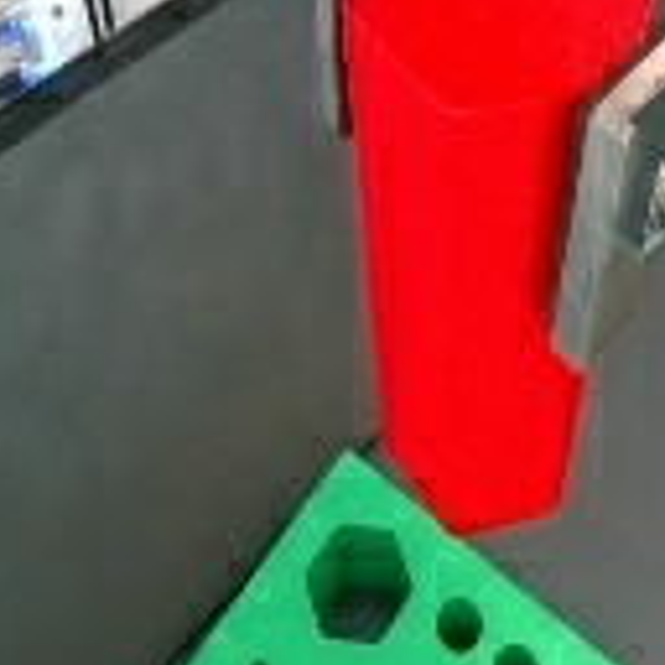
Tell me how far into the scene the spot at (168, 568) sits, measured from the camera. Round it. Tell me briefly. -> Roughly 44 cm from the viewpoint.
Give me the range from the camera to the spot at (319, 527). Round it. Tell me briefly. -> 42 cm or so.
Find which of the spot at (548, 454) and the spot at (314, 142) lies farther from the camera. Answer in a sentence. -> The spot at (314, 142) sits farther back.
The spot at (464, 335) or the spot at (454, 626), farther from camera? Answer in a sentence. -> The spot at (454, 626), it's more distant.
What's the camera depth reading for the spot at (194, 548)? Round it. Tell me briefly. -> Depth: 44 cm.
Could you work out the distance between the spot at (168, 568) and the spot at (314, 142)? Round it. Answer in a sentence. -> I get 20 cm.
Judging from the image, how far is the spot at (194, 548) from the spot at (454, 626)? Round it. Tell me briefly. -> Roughly 14 cm.
